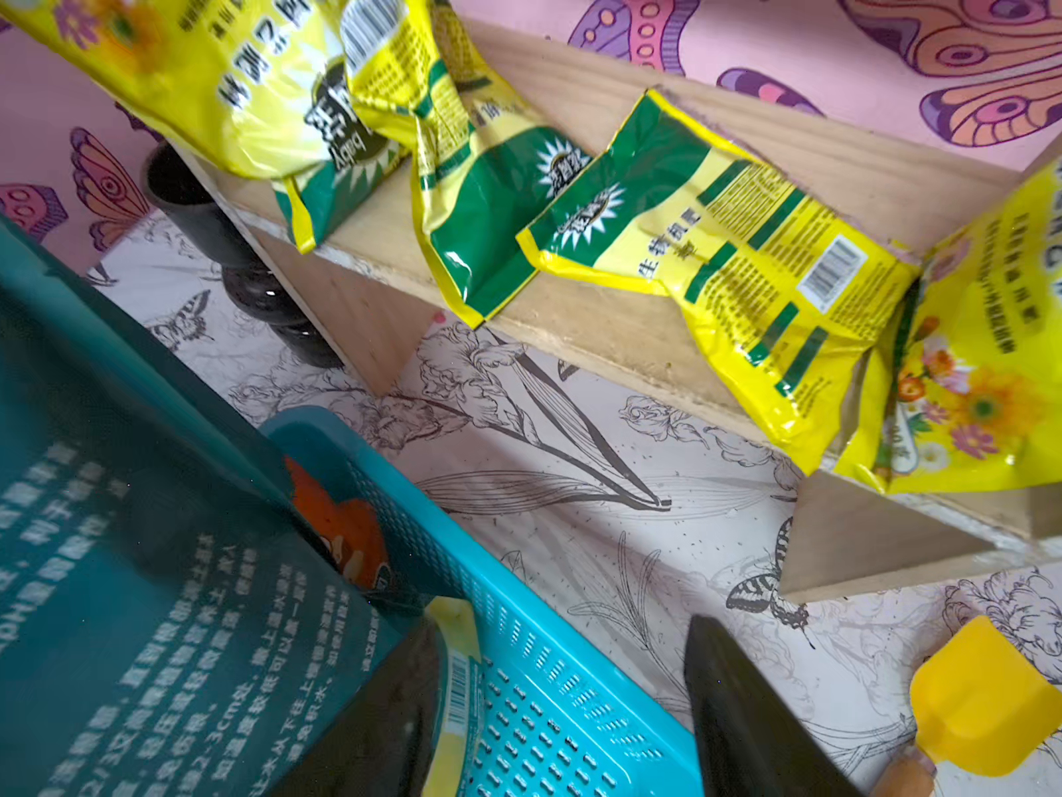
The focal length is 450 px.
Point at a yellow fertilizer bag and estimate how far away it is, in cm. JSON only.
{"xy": [678, 220], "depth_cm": 18.7}
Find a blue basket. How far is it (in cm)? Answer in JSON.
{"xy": [576, 737], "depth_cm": 30.5}
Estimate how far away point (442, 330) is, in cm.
45.4
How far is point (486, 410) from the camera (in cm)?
41.6
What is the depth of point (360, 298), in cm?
34.3
